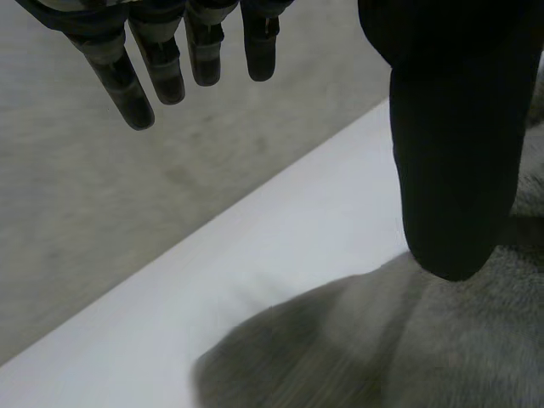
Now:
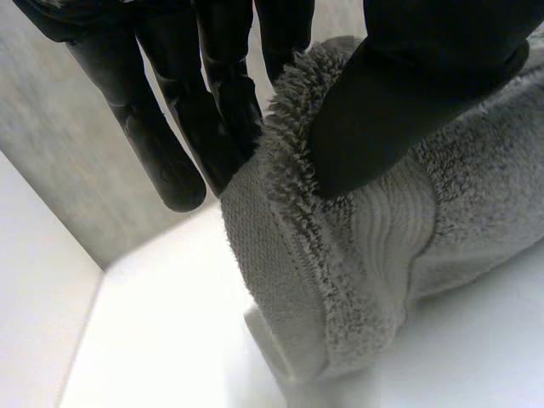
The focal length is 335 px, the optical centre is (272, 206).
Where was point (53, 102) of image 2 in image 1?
out of view
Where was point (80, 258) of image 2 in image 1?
out of view
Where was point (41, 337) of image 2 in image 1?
out of view
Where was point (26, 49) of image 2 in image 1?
out of view
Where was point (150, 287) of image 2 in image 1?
out of view
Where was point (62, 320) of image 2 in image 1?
out of view
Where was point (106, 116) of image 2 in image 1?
out of view
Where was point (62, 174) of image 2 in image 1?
out of view
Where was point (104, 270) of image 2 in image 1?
out of view
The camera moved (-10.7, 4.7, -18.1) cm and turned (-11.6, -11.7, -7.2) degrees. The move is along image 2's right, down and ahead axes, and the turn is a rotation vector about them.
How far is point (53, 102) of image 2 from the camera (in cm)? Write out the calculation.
Match in image 1: out of view, so can't triangulate
Depth ≈ 65.4 cm
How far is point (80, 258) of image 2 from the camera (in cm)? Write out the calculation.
Match in image 1: out of view, so can't triangulate
Depth ≈ 70.0 cm
